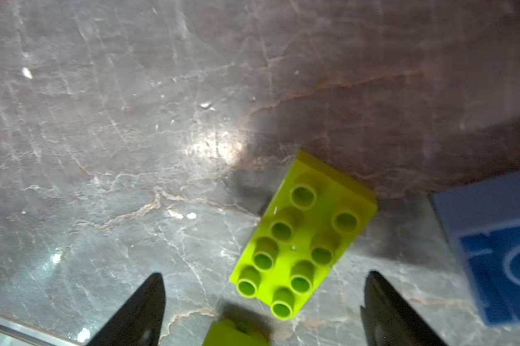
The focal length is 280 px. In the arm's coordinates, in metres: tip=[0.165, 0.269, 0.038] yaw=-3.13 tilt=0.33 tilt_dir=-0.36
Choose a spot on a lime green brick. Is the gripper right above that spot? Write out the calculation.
Lime green brick: pixel (322, 206)
Spot straight below the gripper: (267, 263)
Gap right in the image ≈ 0.018 m
Gap up in the image ≈ 0.024 m
Image right, in the arm's axes = (cos(yaw), sin(yaw)) = (cos(-3.13), sin(-3.13)) = (-1.000, -0.012)
Image up, in the arm's axes = (-sin(yaw), cos(yaw)) = (0.012, -1.000)
Move = gap right × image right + gap up × image up = 0.018 × (-1.000, -0.012) + 0.024 × (0.012, -1.000) = (-0.018, -0.024) m
Target = tip + move = (0.165, 0.269) + (-0.018, -0.024) = (0.147, 0.245) m
Length of the move = √((-0.018)² + (-0.024)²) = 0.030 m
Lined up (within 0.02 m)? 0.030 ≥ 0.02, so no
